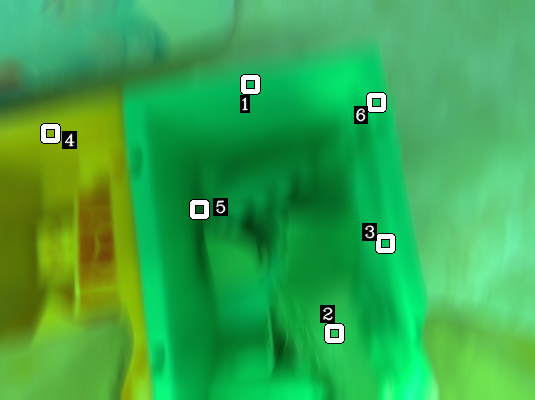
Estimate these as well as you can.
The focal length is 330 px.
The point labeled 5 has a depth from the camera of 21.1 centimeters.
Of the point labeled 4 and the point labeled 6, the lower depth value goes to the point labeled 6.
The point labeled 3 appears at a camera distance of 14.4 centimeters.
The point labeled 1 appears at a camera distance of 15.0 centimeters.
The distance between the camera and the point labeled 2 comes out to 14.5 centimeters.
